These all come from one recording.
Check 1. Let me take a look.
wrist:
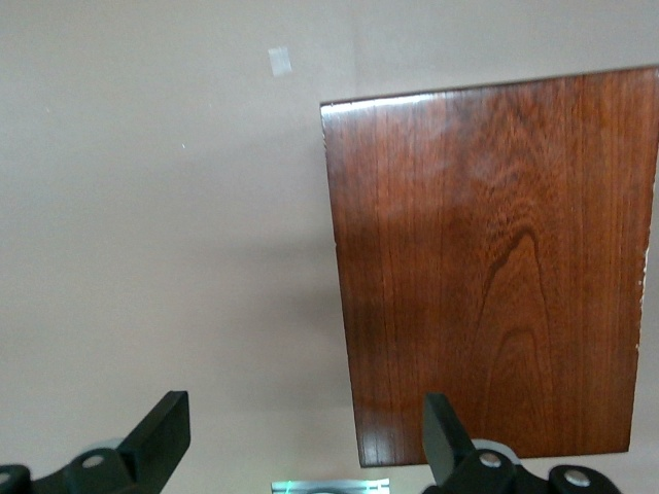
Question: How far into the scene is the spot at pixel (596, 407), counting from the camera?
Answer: 14.4 in

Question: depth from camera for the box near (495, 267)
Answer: 13.2 in

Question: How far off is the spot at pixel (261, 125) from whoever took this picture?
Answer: 20.2 in

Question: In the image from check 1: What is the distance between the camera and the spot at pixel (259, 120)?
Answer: 20.1 in

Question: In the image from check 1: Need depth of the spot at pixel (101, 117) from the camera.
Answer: 20.4 in

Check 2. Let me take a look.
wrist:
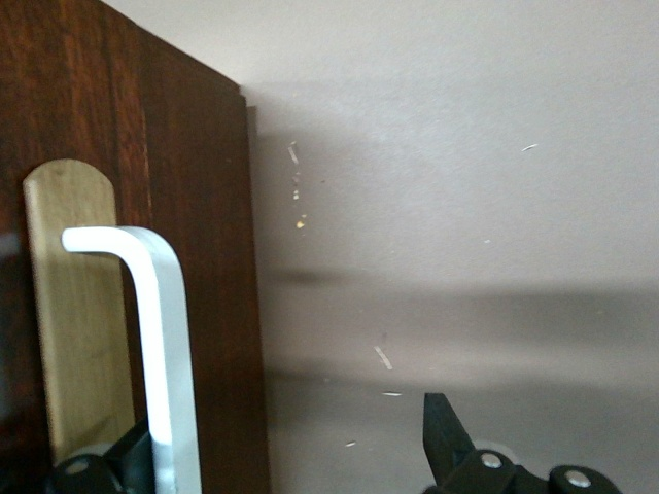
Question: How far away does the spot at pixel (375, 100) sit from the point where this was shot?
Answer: 9.4 in

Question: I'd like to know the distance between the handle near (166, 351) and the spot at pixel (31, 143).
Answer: 3.0 in

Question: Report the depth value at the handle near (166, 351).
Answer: 4.5 in

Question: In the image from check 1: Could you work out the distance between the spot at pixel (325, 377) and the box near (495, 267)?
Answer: 14.0 in

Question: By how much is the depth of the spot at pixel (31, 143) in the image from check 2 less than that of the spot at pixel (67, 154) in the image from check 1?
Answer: 16.2 in

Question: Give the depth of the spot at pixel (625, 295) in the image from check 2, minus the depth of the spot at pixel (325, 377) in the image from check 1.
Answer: -15.6 in

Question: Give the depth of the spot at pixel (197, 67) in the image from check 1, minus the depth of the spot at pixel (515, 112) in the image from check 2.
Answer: 11.0 in

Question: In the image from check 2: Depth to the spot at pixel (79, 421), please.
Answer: 4.8 in

